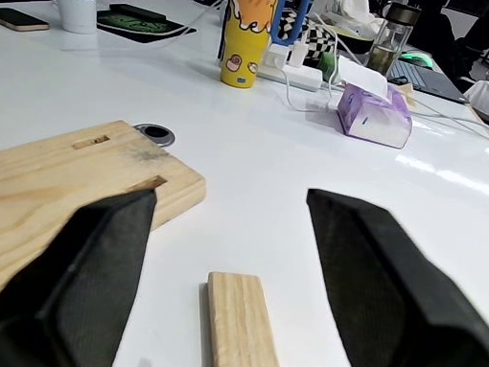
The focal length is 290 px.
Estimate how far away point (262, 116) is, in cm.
47.9
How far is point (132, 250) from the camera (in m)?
0.08
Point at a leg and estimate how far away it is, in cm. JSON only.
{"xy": [243, 336], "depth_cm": 17.0}
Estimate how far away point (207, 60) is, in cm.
66.4
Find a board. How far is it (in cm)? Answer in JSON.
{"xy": [26, 192], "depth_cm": 21.9}
